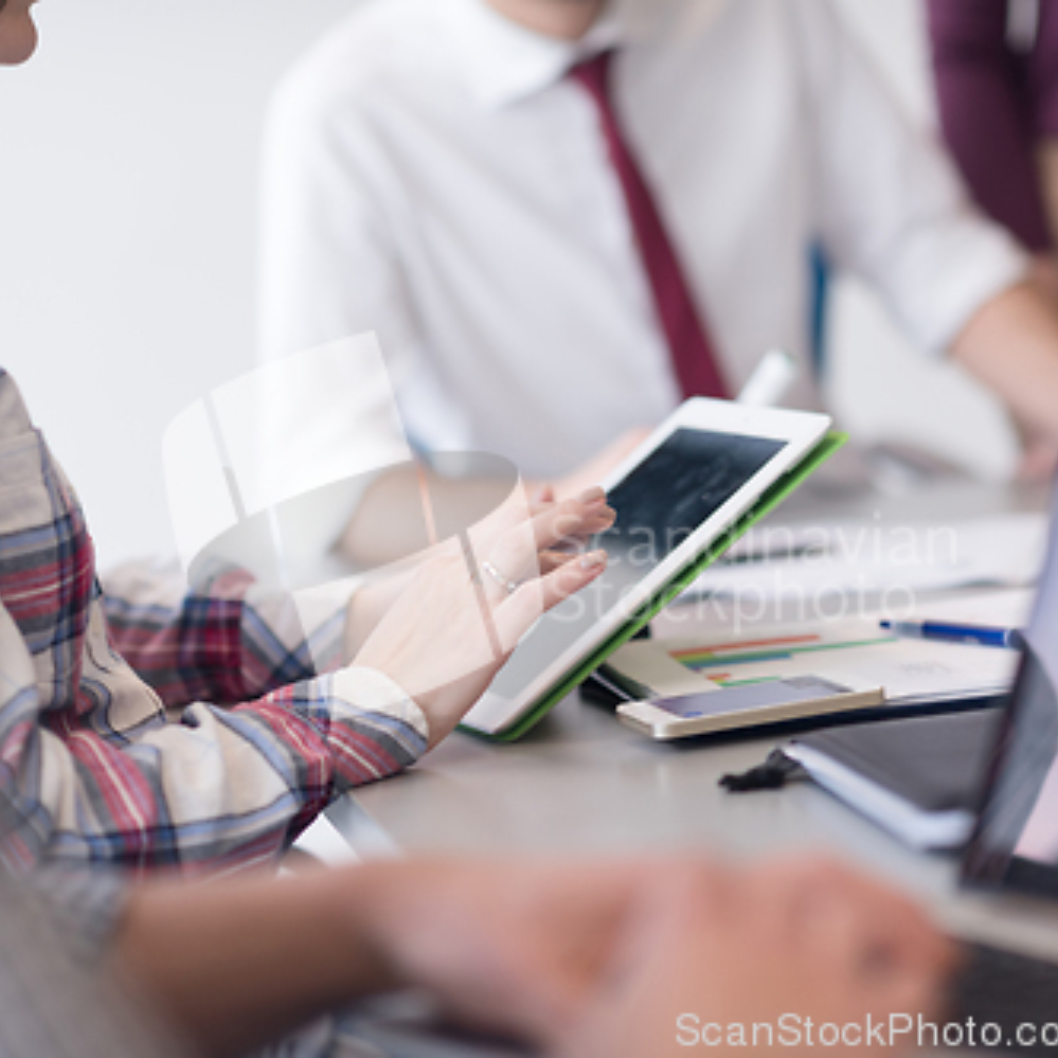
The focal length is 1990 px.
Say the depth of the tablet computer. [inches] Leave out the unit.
41
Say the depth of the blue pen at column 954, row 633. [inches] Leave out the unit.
43
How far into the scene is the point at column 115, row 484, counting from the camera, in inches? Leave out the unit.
41
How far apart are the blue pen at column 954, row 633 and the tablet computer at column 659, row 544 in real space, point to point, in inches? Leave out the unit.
7
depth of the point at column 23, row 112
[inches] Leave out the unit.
42
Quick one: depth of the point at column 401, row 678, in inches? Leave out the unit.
39
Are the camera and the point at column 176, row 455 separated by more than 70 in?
No
